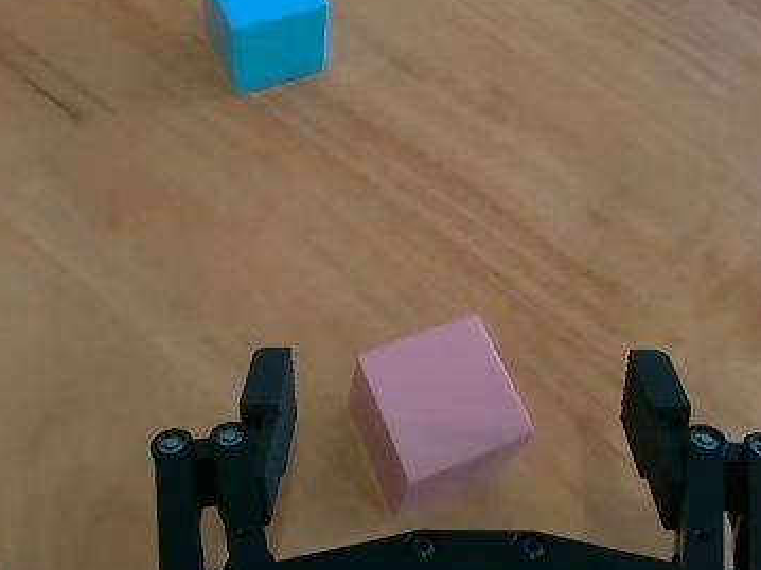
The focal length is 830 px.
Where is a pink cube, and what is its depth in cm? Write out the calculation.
Pixel: (441, 407)
Opposite edges: (399, 340), (465, 471)
Span in pixels = sqrt((465 - 399)^2 + (471 - 340)^2) = 147 px
Physical span: about 3.0 cm
Distance from the camera = focal length * physical span / span in pixels = 830 * 3.0 / 147 = 16.9 cm
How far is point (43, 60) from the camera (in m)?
0.256
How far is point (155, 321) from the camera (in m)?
0.212
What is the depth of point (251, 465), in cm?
13.9
